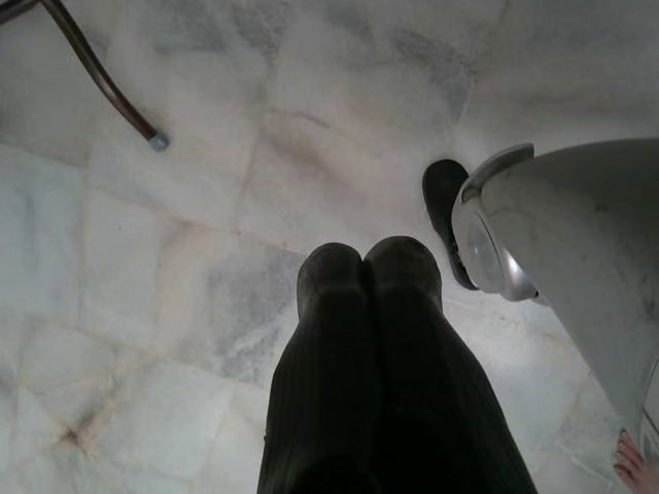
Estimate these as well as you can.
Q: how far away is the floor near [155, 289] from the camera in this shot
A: It's about 693 millimeters away.
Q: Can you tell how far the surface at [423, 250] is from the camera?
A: Somewhere near 92 millimeters.
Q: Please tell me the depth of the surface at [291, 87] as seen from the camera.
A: Estimated at 604 millimeters.
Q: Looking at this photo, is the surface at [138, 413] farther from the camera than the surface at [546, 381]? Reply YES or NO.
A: YES
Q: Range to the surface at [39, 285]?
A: I'd estimate 728 millimeters.
